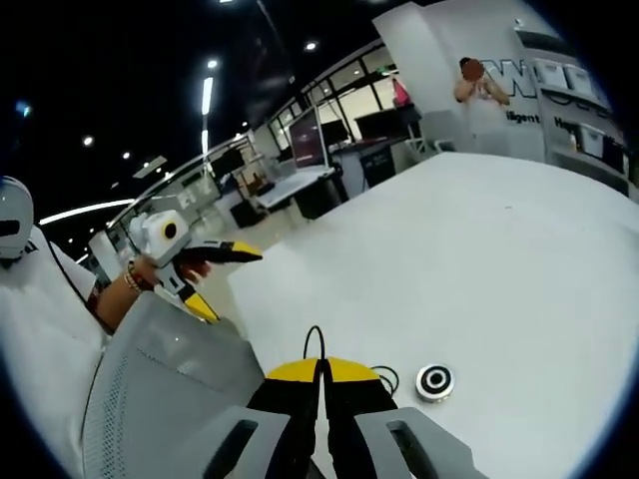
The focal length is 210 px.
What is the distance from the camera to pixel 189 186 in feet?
12.733

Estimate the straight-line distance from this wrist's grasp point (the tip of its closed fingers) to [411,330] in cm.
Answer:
15.6

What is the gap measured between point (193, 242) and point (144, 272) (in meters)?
0.103

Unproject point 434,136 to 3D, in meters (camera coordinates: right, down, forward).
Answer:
(1.259, -1.298, 1.865)

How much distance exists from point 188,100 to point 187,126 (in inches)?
33.35

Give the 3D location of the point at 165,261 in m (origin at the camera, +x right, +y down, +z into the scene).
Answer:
(-0.221, 0.014, 0.237)

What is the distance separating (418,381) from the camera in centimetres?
16.3

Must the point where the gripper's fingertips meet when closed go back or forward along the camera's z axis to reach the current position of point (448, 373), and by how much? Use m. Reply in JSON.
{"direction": "forward", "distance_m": 0.027}

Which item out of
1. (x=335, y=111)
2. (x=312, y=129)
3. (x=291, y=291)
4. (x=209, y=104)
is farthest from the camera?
(x=335, y=111)

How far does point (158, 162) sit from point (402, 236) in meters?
4.397

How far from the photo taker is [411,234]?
0.408 metres

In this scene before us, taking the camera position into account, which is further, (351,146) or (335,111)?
(335,111)

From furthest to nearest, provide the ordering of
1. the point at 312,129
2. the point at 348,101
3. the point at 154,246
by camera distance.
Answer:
the point at 348,101, the point at 312,129, the point at 154,246

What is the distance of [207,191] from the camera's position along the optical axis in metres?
4.087

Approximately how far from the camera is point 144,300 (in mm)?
215

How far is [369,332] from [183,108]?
3.641m

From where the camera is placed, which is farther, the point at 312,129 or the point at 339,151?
the point at 339,151

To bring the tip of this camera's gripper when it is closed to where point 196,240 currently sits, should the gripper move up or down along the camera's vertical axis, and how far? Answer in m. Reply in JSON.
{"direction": "up", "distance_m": 0.078}

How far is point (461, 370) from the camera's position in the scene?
6.38 inches

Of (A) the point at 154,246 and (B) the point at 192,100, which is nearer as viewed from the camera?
(A) the point at 154,246

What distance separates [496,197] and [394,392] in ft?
1.740

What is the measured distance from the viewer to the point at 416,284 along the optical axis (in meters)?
0.292

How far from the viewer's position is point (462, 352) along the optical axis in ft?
0.585

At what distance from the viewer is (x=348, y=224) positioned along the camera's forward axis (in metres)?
0.545

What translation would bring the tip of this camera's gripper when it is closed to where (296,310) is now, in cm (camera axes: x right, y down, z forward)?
(-4.8, 3.7, 21.5)

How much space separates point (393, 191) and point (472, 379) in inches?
23.50

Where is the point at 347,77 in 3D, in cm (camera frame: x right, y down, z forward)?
(46.2, -317.6, 284.7)
